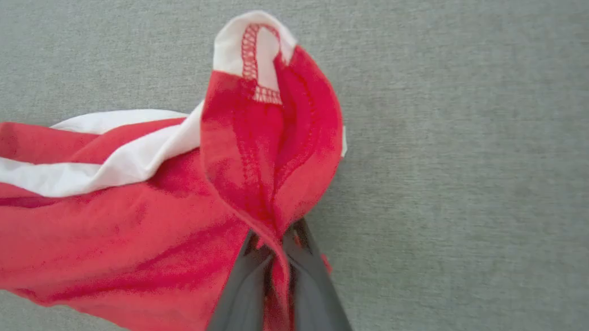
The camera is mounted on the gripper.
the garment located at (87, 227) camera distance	6.2 inches.
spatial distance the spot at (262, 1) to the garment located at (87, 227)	7.1 inches.
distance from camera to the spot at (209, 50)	7.4 inches.
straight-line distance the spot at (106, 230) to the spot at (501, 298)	8.3 inches.
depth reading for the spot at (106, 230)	6.1 inches.
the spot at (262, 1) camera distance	7.5 inches.
